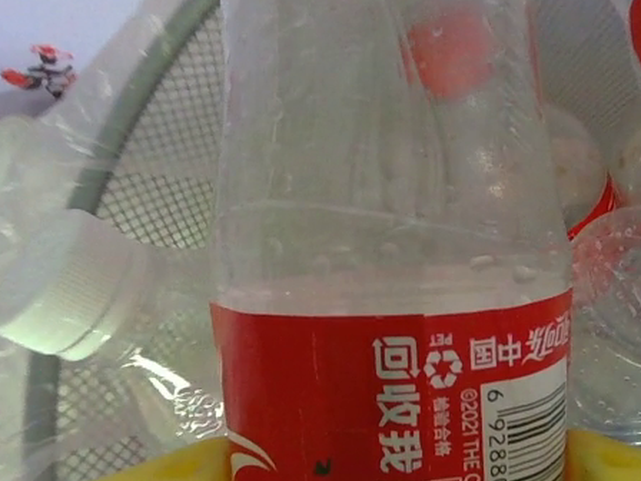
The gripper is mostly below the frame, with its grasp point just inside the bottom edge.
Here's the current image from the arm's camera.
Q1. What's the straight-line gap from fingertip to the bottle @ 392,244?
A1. 4.4 centimetres

